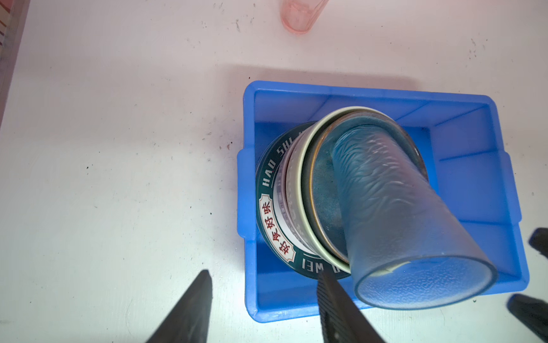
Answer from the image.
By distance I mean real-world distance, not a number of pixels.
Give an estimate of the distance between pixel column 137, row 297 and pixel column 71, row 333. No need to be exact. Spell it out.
eight centimetres
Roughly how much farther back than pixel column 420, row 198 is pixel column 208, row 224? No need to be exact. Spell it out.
sixteen centimetres
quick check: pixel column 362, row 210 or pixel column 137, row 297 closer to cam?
pixel column 362, row 210
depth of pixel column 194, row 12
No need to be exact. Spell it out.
thirty-four centimetres
